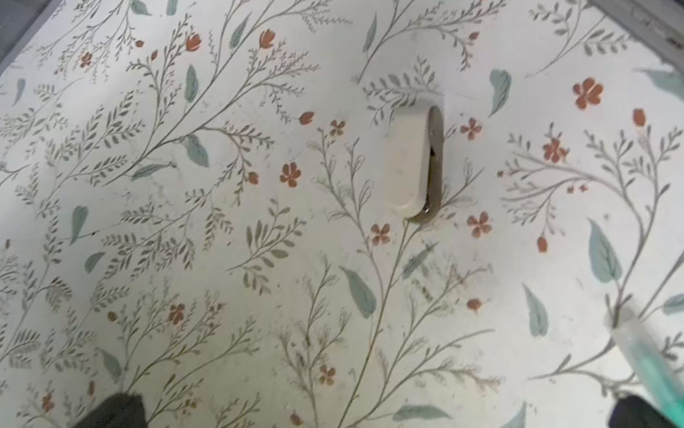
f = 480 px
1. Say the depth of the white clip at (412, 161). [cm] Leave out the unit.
26.4
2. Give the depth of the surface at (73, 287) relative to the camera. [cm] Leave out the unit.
42.5
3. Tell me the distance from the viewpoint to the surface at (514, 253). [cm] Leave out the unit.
27.0
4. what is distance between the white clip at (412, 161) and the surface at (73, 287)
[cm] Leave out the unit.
31.8
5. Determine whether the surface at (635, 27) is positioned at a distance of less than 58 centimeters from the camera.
Yes
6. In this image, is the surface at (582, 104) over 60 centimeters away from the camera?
No
